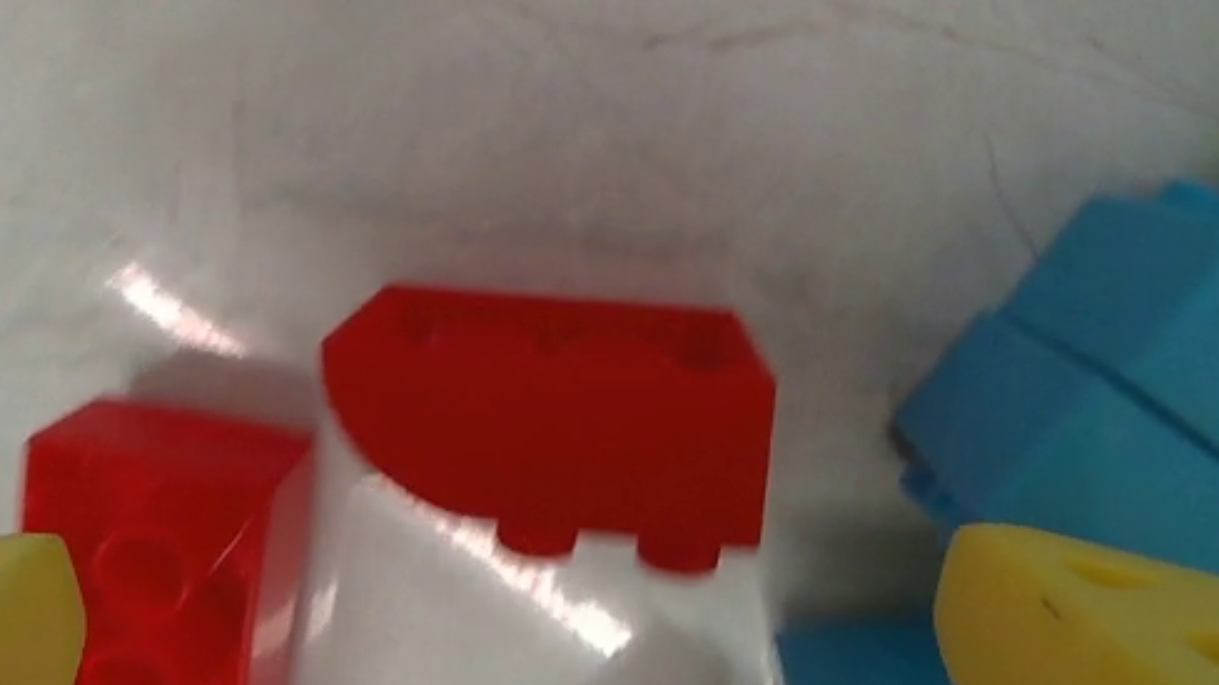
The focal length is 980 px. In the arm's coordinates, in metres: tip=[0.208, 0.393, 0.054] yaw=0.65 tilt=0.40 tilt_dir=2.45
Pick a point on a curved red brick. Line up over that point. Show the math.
Curved red brick: pixel (552, 409)
Spot straight below the gripper: (514, 535)
Error right in the picture: about 0.004 m
Error up in the picture: about 0.014 m
Picture right, in the arm's axes = (cos(yaw), sin(yaw)) = (cos(0.65), sin(0.65)) = (0.796, 0.605)
Picture up, in the arm's axes = (-sin(yaw), cos(yaw)) = (-0.605, 0.796)
Move = error right * picture right + error up * picture up = 0.004 * (0.796, 0.605) + 0.014 * (-0.605, 0.796) = (-0.005, 0.014) m
Target = tip + move = (0.208, 0.393) + (-0.005, 0.014) = (0.203, 0.407) m
Distance to move = sqrt((-0.005)^2 + 0.014^2) = 0.015 m
Lined up already (within 0.02 m)? 0.015 < 0.02, so yes
